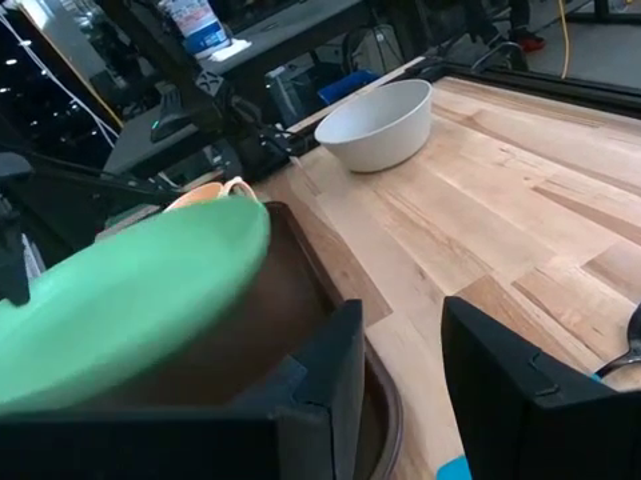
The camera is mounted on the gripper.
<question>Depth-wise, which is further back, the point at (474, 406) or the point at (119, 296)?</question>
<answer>The point at (119, 296)</answer>
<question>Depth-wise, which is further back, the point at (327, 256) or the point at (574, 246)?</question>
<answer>The point at (327, 256)</answer>
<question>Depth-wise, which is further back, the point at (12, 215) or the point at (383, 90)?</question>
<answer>The point at (383, 90)</answer>
